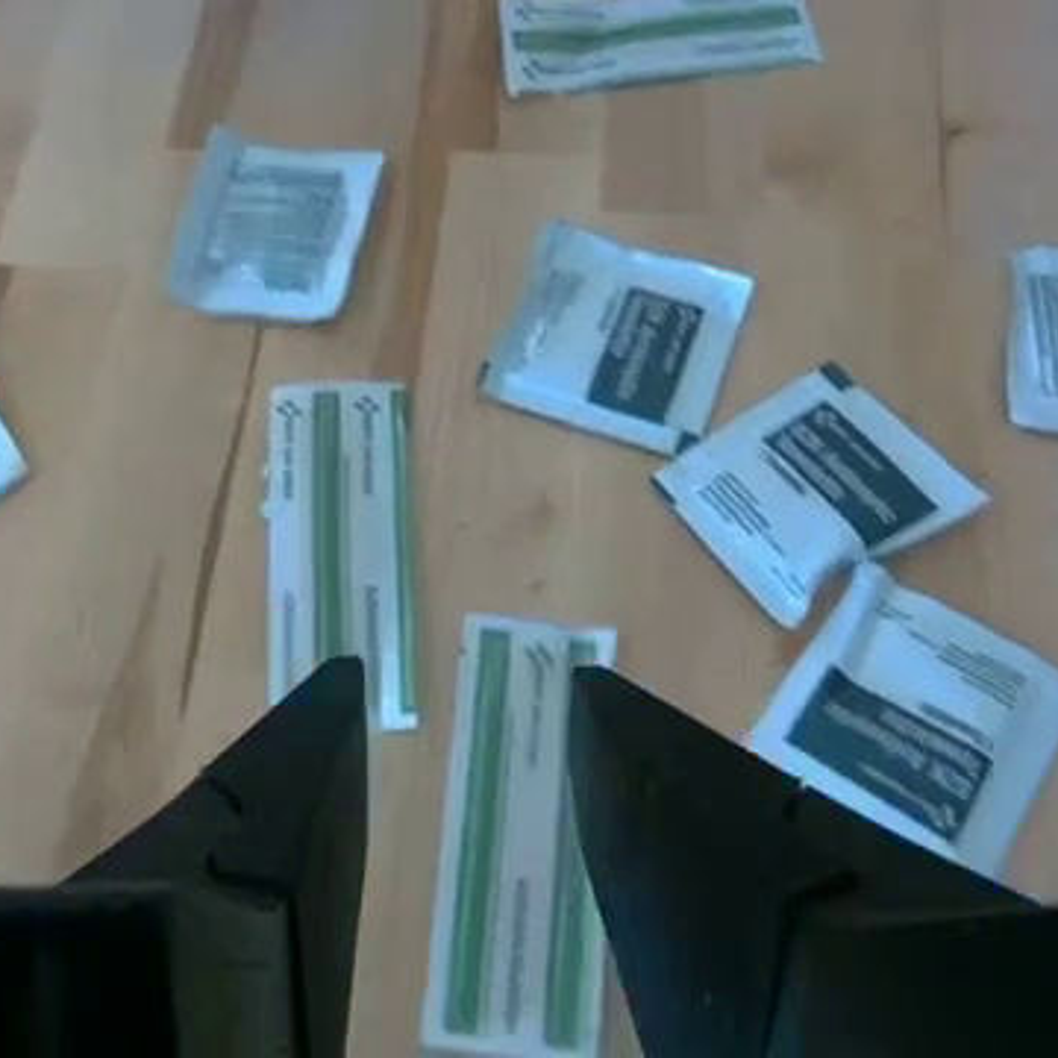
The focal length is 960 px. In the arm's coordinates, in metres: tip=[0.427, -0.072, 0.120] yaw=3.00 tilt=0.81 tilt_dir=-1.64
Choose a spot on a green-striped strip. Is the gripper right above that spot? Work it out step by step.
Green-striped strip: pixel (527, 824)
Going straight down, the gripper lands at: (478, 844)
Offset right in the picture ≈ 0.010 m
Offset up in the picture ≈ 0.005 m
Picture right, in the arm's axes = (cos(yaw), sin(yaw)) = (cos(3.00), sin(3.00)) = (-0.990, 0.141)
Picture up, in the arm's axes = (-sin(yaw), cos(yaw)) = (-0.141, -0.990)
Move = offset right × picture right + offset up × picture up = 0.010 × (-0.990, 0.141) + 0.005 × (-0.141, -0.990) = (-0.011, -0.004) m
Goal = tip + move = (0.427, -0.072) + (-0.011, -0.004) = (0.416, -0.076) m
Length of the move = √((-0.011)² + (-0.004)²) = 0.012 m
Lined up (within 0.02 m)? 0.012 < 0.02, so yes
